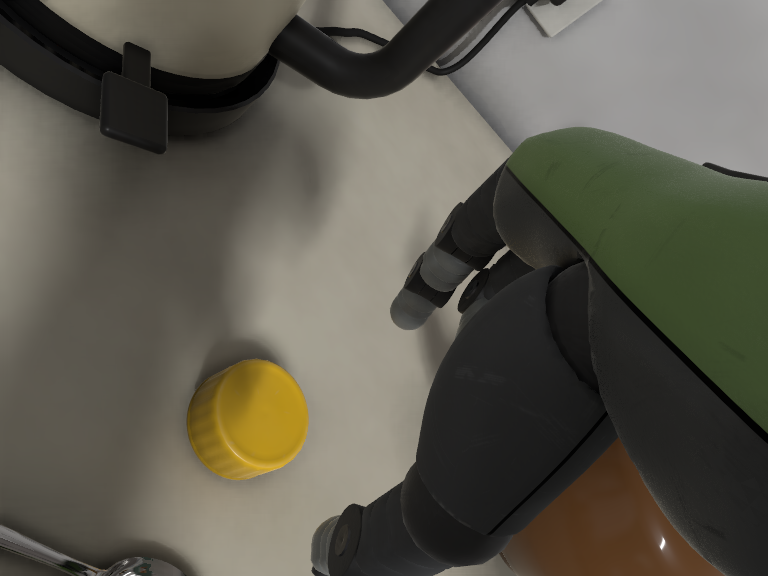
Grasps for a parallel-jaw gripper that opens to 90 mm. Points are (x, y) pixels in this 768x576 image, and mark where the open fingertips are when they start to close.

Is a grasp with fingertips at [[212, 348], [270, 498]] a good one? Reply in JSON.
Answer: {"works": true}

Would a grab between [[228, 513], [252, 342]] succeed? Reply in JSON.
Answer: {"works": true}

